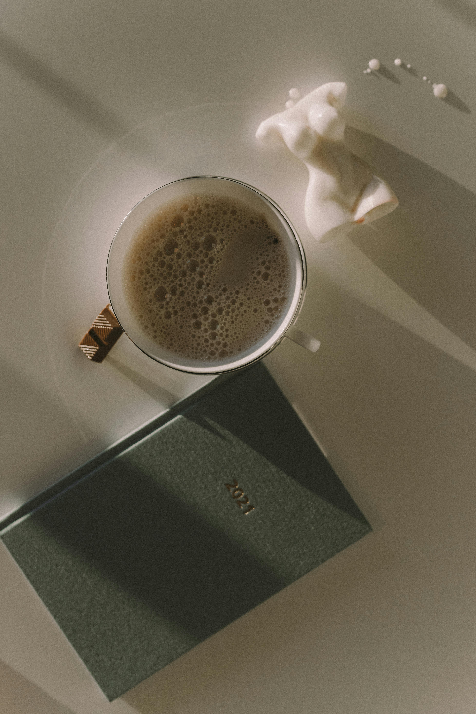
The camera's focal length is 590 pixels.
Query: The white coffee cup @ (273, 222): how wide? Roughly is fine.
Result: 11 centimetres
